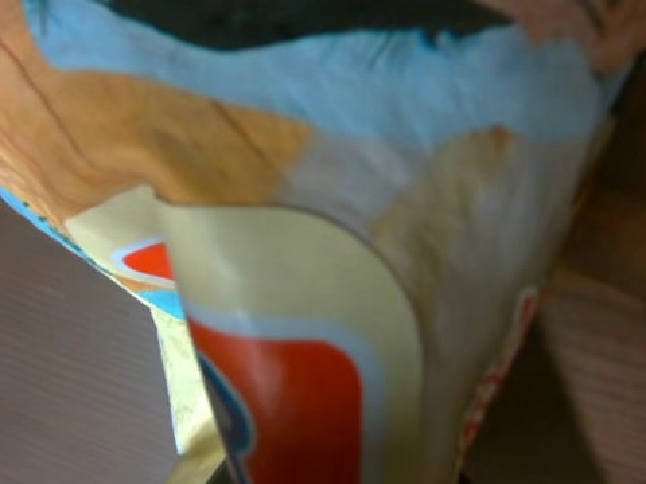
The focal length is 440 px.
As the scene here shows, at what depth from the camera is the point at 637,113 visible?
0.094 m

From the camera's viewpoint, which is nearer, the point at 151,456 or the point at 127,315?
the point at 127,315

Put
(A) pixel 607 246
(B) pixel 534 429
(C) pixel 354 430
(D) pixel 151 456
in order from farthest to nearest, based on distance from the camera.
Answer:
(D) pixel 151 456 > (B) pixel 534 429 > (A) pixel 607 246 > (C) pixel 354 430

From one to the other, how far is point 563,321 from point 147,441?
14.6 cm

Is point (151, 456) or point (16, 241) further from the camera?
point (151, 456)

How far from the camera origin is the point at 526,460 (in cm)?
12.9

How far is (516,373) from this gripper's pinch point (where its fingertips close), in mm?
60

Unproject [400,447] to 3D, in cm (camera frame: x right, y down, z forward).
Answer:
(1.0, 2.8, 5.9)

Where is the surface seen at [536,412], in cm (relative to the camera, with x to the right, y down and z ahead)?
(6.0, 4.8, 12.3)

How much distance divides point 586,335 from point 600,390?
0.69 inches

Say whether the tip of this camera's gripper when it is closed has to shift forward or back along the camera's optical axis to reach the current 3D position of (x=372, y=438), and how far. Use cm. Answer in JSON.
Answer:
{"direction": "back", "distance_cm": 3.7}

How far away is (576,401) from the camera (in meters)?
0.120

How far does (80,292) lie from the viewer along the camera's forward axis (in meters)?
0.143

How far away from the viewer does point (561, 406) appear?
0.121 m

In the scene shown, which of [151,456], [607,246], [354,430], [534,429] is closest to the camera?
[354,430]

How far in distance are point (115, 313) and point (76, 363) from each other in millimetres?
30

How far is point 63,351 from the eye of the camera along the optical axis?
0.154 metres

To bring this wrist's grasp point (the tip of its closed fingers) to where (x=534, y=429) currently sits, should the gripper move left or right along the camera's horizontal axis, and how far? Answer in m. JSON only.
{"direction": "right", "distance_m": 0.062}

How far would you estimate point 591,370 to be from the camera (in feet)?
0.380

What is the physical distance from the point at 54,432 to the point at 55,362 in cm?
3.6

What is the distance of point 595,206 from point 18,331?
18.6 cm

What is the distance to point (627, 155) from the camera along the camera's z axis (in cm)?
9.7

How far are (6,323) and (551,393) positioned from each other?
0.594ft

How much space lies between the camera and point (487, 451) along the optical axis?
5.16 inches

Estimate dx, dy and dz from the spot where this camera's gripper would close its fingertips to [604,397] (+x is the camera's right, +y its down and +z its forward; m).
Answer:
(0.077, 0.007, 0.022)

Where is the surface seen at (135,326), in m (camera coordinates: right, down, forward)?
(-0.062, 0.028, 0.143)

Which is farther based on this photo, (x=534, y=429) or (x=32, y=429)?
(x=32, y=429)
